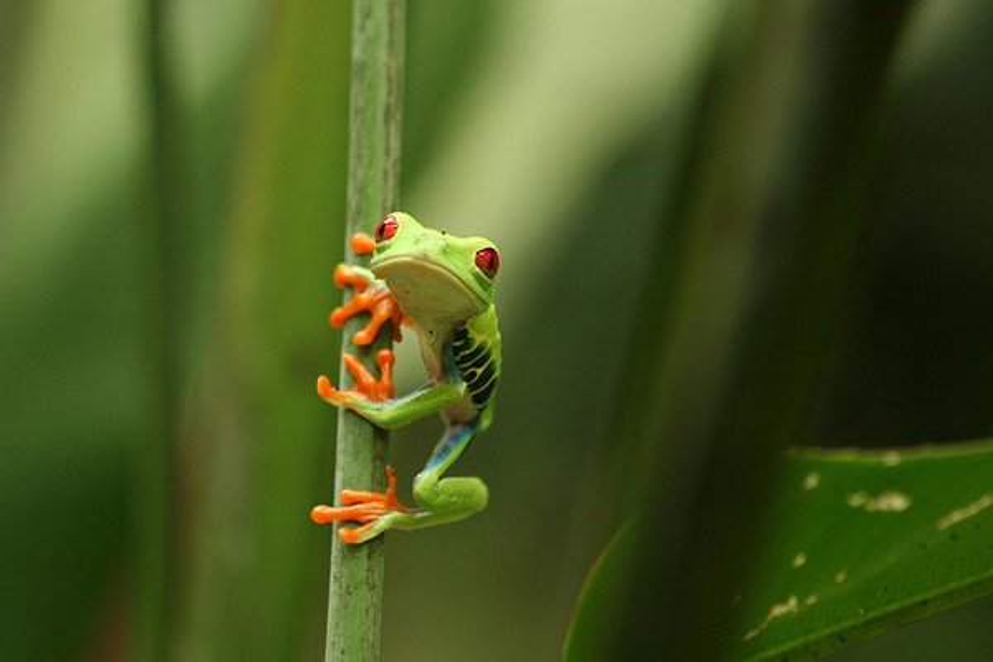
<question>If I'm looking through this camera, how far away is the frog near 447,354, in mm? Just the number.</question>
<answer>303</answer>
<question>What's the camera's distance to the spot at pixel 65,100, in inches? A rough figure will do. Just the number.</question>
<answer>16</answer>
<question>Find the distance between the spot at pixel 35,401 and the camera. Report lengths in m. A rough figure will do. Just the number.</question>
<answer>0.33</answer>
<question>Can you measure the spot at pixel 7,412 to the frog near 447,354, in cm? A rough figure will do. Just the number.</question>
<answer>8</answer>
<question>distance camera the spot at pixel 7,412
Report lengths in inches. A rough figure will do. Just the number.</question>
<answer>13</answer>
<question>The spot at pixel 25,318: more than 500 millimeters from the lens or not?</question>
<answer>No.</answer>
